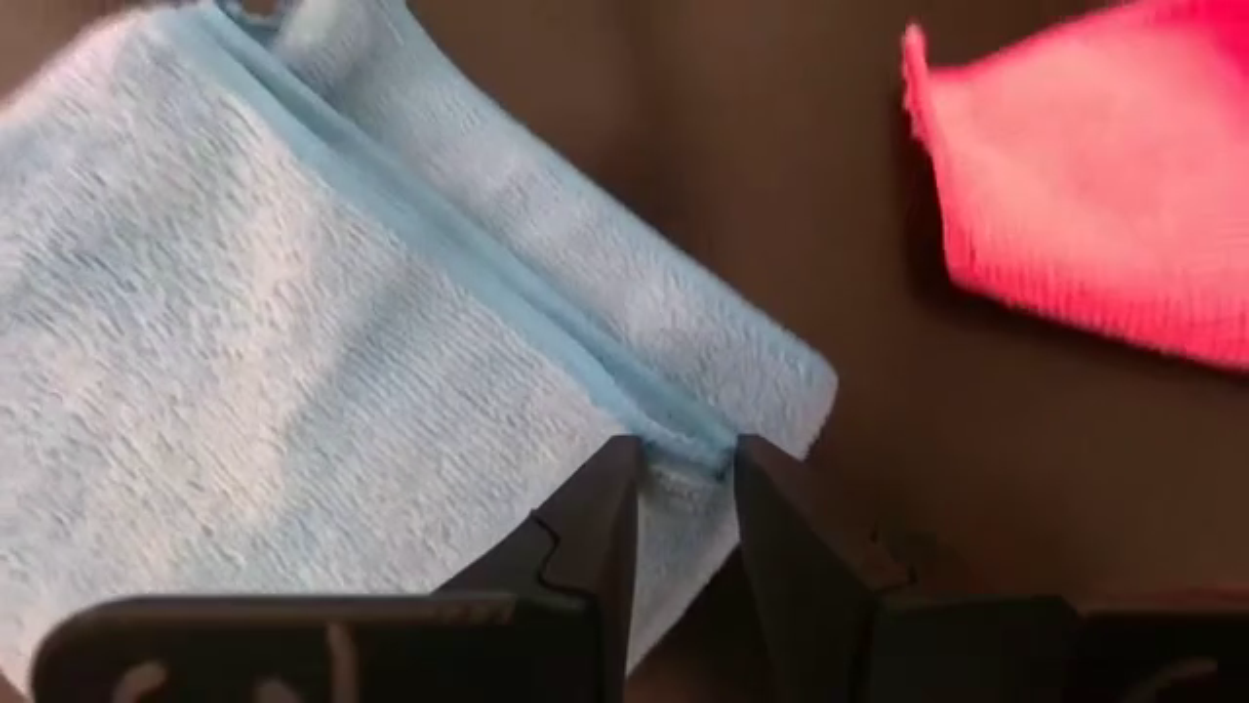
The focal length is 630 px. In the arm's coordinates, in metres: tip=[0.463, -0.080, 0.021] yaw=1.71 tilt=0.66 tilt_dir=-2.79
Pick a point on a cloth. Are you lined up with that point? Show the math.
Cloth: pixel (322, 364)
Spot straight below the gripper: (690, 471)
Gap right in the image ≈ -0.076 m
Gap up in the image ≈ 0.024 m
Image right, in the arm's axes = (cos(yaw), sin(yaw)) = (cos(1.71), sin(1.71)) = (-0.139, 0.990)
Image up, in the arm's axes = (-sin(yaw), cos(yaw)) = (-0.990, -0.139)
Move = gap right × image right + gap up × image up = -0.076 × (-0.139, 0.990) + 0.024 × (-0.990, -0.139) = (-0.013, -0.079) m
New position = tip + move = (0.463, -0.080) + (-0.013, -0.079) = (0.450, -0.159) m
Length of the move = √((-0.013)² + (-0.079)²) = 0.080 m
Lined up (within 0.02 m)? 0.080 ≥ 0.02, so no
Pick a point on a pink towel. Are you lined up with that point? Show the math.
Pink towel: pixel (1082, 133)
Spot straight below the gripper: (690, 471)
Gap right in the image ≈ 0.076 m
Gap up in the image ≈ 0.061 m
Image right, in the arm's axes = (cos(yaw), sin(yaw)) = (cos(1.71), sin(1.71)) = (-0.139, 0.990)
Image up, in the arm's axes = (-sin(yaw), cos(yaw)) = (-0.990, -0.139)
Move = gap right × image right + gap up × image up = 0.076 × (-0.139, 0.990) + 0.061 × (-0.990, -0.139) = (-0.071, 0.067) m
New position = tip + move = (0.463, -0.080) + (-0.071, 0.067) = (0.392, -0.013) m
Length of the move = √((-0.071)² + 0.067²) = 0.098 m
Lined up (within 0.02 m)? 0.098 ≥ 0.02, so no
